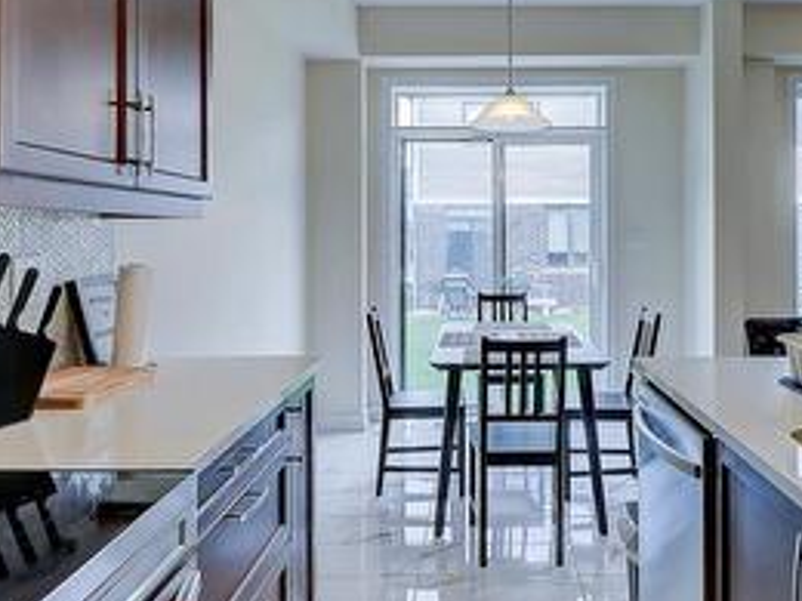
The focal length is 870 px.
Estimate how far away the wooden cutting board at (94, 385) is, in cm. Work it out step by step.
Endpoints: (44, 383), (149, 379)
True span: about 25.2 cm
Span in pixels = sqrt((149 - 44)^2 + (383 - 379)^2) = 105 px
Depth = focal length * true span / span in pixels = 870 * 25.2 / 105 = 208.8 cm
